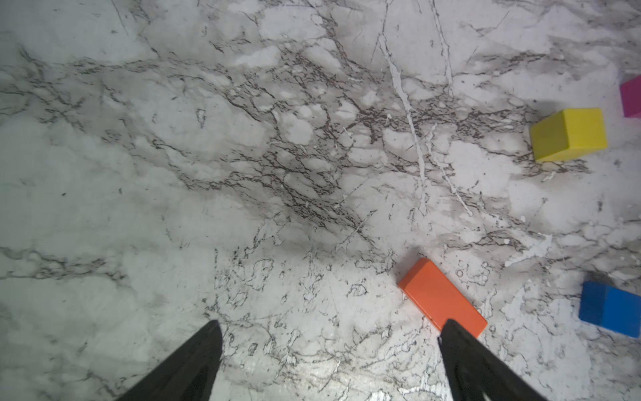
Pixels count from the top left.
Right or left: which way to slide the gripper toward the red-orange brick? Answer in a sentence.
Pretty sure it's right.
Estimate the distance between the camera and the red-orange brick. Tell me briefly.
Around 16.6cm.
